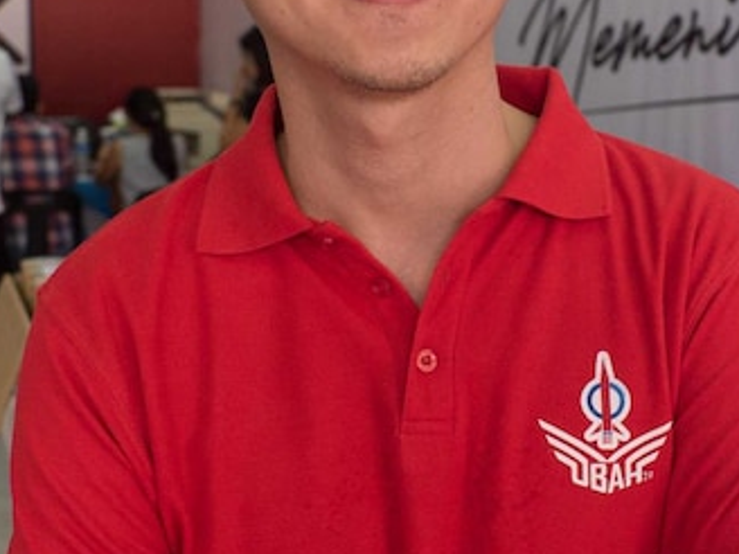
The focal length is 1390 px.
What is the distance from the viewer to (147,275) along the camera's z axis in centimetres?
124

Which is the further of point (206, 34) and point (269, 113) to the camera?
point (206, 34)

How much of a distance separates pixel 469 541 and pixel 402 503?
0.07 m

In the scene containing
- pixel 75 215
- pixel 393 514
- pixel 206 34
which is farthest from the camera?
pixel 206 34

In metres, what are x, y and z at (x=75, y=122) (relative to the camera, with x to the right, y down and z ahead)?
(-1.73, -0.91, 8.31)

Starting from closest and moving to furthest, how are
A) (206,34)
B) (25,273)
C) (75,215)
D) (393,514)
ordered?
(393,514)
(25,273)
(75,215)
(206,34)

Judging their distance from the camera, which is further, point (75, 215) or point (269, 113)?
point (75, 215)

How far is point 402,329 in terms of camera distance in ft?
4.00

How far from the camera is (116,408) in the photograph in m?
1.20

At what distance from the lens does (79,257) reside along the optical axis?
129 centimetres

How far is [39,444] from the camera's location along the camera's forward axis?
47.5 inches

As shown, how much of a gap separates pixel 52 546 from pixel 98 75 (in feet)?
27.2

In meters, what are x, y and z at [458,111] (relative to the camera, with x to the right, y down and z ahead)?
(0.08, -0.15, 1.26)

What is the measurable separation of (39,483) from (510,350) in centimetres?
41

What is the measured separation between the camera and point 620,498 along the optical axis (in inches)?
47.1

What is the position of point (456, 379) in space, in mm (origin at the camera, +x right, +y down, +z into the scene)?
(75, 88, 1204)

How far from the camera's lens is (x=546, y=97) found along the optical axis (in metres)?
1.37

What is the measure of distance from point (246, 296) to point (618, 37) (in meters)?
2.94

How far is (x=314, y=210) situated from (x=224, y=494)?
274 mm

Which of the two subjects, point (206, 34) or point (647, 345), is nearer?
point (647, 345)

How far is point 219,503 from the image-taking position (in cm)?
121

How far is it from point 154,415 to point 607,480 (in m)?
0.39

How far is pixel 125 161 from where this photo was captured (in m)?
6.85
